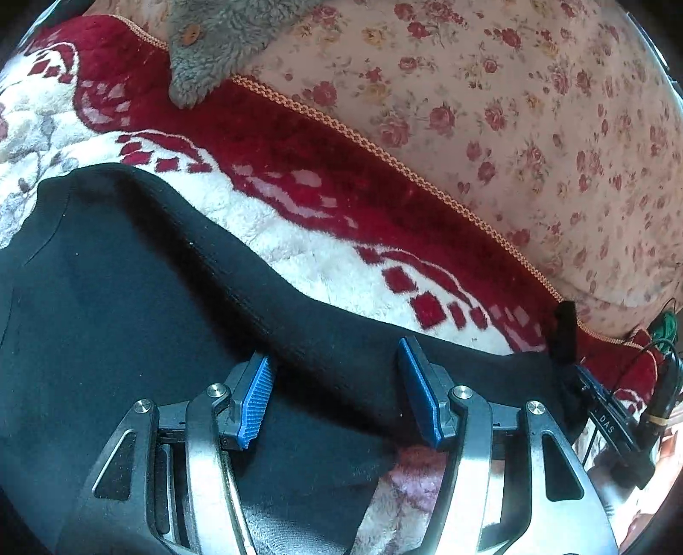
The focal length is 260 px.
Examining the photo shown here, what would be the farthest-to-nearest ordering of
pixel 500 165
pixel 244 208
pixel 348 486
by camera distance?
pixel 500 165, pixel 244 208, pixel 348 486

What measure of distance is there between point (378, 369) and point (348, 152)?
0.193 meters

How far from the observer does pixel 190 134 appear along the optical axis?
0.193 m

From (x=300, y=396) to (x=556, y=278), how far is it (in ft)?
1.158

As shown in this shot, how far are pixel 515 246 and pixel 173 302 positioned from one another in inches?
12.82

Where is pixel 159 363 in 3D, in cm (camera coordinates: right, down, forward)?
(-8.1, 3.8, 9.4)

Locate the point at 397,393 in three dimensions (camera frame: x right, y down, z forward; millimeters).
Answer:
(28, 53, 112)

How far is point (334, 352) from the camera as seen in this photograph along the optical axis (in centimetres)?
10.8

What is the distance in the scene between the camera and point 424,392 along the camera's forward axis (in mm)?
83

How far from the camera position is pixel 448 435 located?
63 mm

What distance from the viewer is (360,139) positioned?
0.722 feet

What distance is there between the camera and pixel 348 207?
0.705ft

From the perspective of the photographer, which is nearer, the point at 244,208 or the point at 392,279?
the point at 244,208

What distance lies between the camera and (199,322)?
112 millimetres

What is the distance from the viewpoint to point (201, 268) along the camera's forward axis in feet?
0.359

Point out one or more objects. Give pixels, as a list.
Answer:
- grey fleece garment [222,38]

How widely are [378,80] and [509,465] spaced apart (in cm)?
28.1

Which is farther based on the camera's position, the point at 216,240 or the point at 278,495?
the point at 216,240
